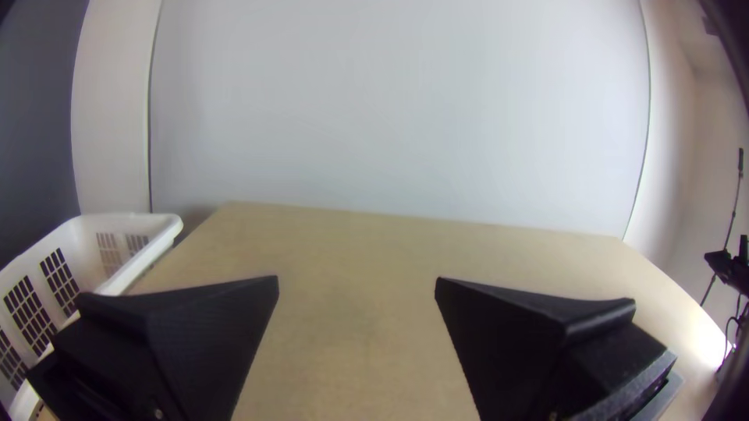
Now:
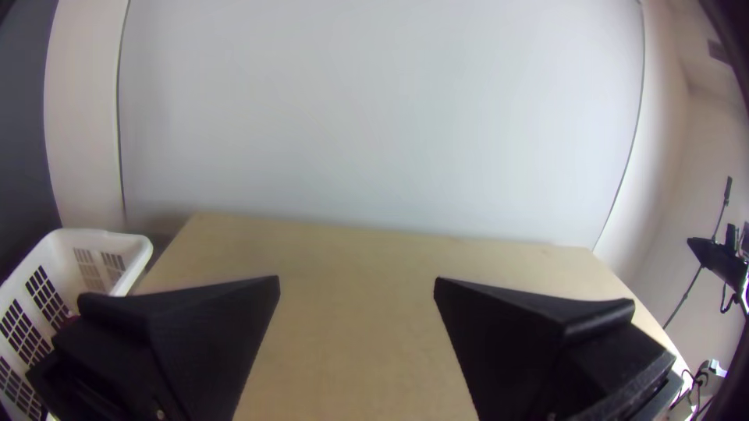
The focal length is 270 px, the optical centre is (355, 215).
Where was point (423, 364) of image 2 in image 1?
hidden
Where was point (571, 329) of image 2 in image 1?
on the gripper
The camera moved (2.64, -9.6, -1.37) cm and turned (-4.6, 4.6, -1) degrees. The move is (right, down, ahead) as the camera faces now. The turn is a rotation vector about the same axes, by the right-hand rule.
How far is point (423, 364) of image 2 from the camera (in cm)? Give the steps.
Same point in image 1: hidden, so can't triangulate
Estimated depth: about 29.7 cm
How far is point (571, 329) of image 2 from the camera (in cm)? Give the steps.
Same point in image 1: it moves with the camera, so can't triangulate
Estimated depth: about 4.0 cm
